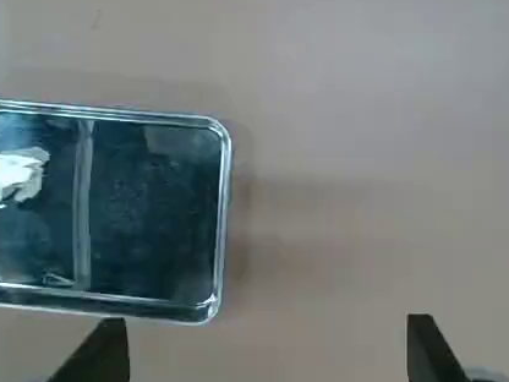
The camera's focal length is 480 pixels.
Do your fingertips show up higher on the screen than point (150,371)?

Yes.

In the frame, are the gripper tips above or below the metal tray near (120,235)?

The gripper tips appear below the metal tray near (120,235) in the frame.

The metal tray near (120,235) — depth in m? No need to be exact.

The camera is separated from the metal tray by 0.46 meters.

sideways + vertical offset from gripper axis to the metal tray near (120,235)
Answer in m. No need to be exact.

The alignment correction needed for the metal tray near (120,235) in the gripper's own frame is 0.17 meters to the left and 0.06 meters down.

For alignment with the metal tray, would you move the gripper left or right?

With respect to the fingers, the metal tray is located on the left.

